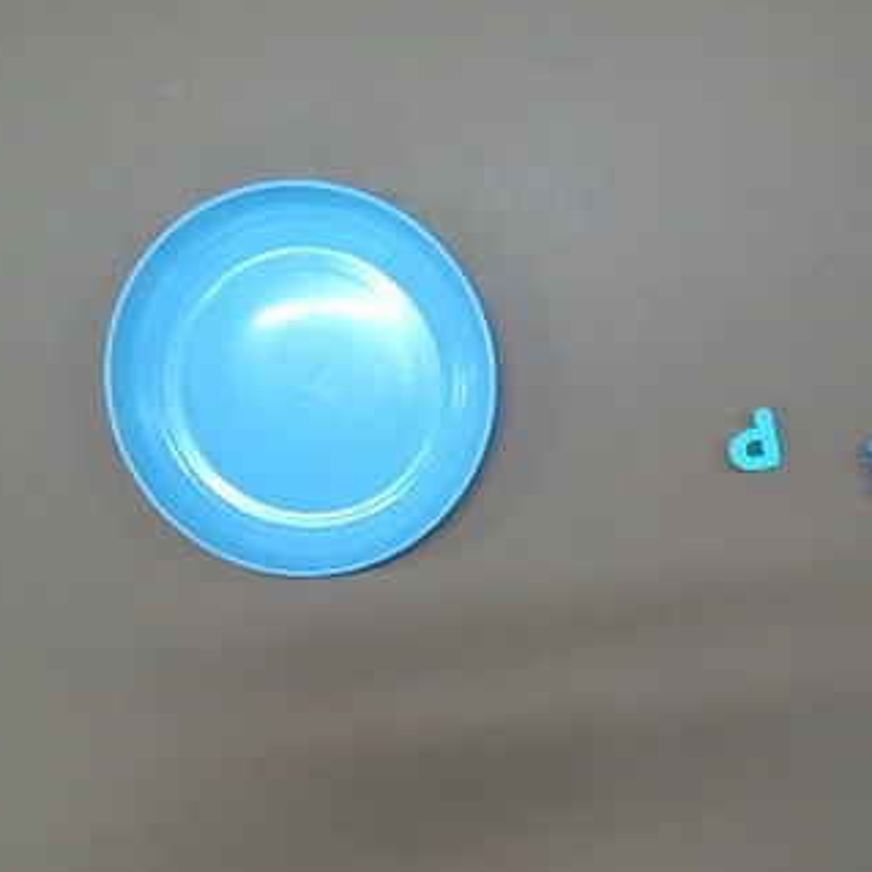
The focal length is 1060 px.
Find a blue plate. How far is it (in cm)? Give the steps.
Location: (299, 345)
Endpoints: (300, 181), (300, 575)
Size in pixels = 575 − 181 = 394 px
True size ≈ 19.8 cm
Distance from the camera = focal length × true size / size in pixels = 1060 × 19.8 / 394 = 53.3 cm
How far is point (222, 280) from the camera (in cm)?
54.4
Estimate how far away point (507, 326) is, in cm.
55.4
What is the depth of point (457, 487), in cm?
54.7
